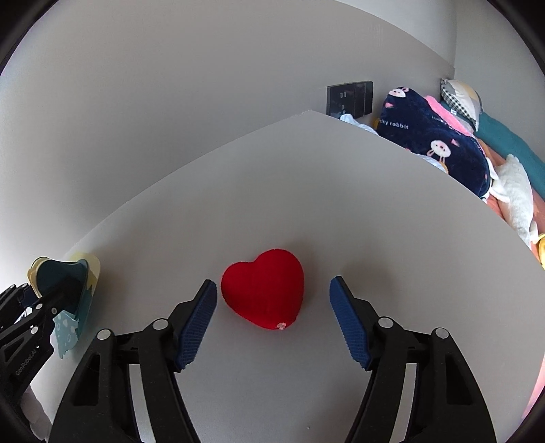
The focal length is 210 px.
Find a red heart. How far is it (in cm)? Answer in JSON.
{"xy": [264, 289], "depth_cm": 10.7}
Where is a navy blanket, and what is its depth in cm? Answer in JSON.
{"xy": [407, 122], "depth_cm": 32.5}
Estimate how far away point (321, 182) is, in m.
0.187
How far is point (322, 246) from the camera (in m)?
0.145
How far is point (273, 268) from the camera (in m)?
0.113
